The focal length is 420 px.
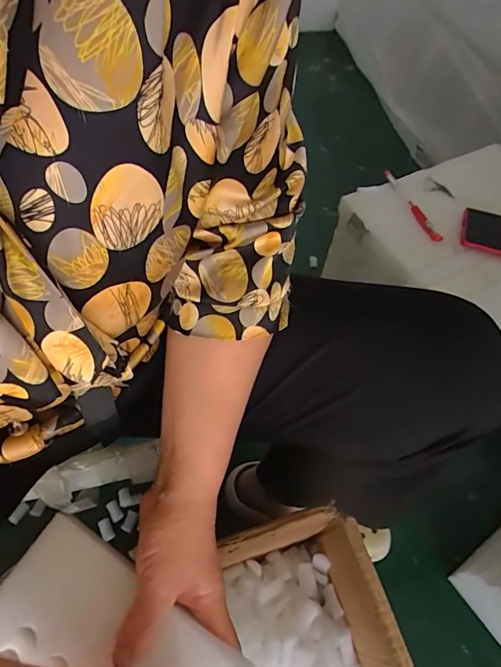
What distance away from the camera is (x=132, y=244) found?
0.215 metres

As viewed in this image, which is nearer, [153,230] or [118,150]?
[118,150]

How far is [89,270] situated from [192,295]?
0.120 metres

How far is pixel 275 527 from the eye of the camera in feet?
1.184

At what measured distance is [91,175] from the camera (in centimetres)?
18.2

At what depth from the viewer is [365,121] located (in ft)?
4.538

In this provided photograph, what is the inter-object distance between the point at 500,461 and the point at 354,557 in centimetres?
54.6

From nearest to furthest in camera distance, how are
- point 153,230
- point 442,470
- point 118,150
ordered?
point 118,150 < point 153,230 < point 442,470

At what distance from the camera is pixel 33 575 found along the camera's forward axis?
0.302 m

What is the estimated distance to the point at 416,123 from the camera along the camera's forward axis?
1.253 m

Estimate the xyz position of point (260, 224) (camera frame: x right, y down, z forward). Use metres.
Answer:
(0.007, -0.079, 0.299)

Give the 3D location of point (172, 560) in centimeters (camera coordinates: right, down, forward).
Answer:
(-5.2, 15.3, 28.0)

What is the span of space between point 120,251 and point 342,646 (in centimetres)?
43.1

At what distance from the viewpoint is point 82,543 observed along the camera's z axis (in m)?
0.315

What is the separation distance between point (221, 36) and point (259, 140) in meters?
0.069

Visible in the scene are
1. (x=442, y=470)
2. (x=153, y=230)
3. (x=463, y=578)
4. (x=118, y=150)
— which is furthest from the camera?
(x=442, y=470)

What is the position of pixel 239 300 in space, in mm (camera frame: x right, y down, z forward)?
(-8, -25, 314)

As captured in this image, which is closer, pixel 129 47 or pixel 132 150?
pixel 129 47

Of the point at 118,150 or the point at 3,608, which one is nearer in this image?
the point at 118,150

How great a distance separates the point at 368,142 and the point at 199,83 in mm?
1354

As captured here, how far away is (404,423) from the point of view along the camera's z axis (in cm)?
39.9

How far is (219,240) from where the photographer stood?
1.034 ft

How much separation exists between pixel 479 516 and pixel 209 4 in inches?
30.23
